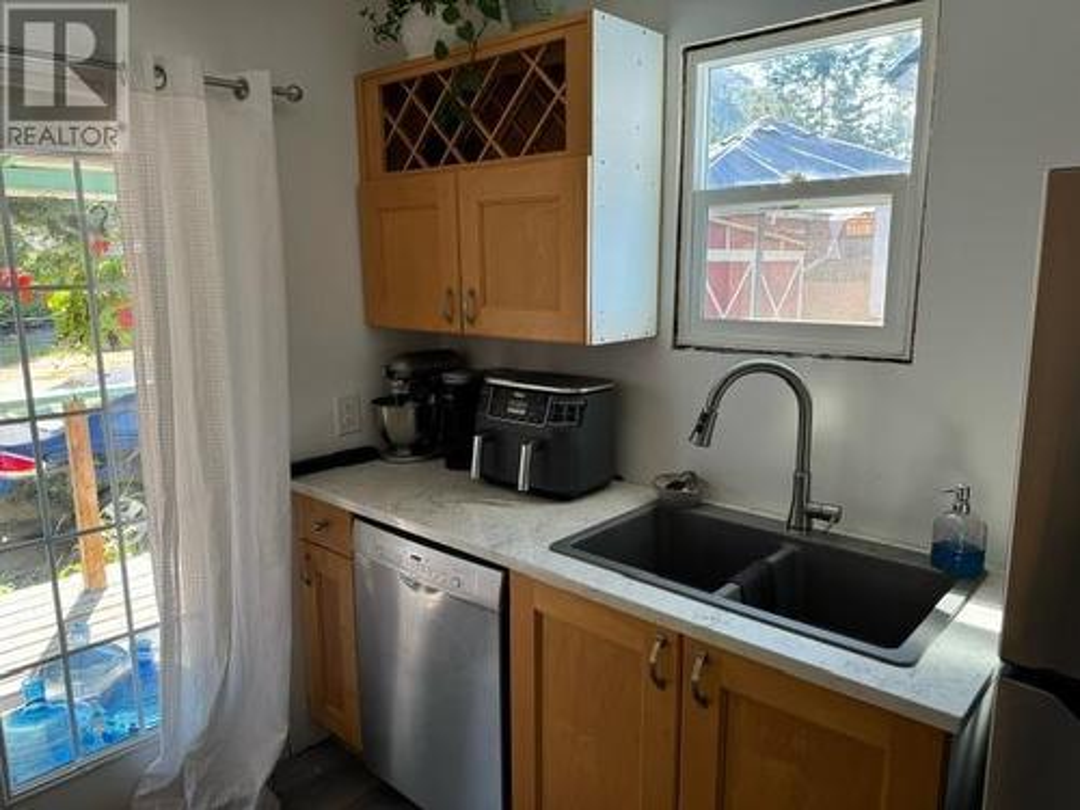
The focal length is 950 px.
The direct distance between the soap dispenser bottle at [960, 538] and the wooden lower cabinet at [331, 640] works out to 5 feet.
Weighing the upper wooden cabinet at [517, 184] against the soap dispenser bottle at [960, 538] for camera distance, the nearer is the soap dispenser bottle.
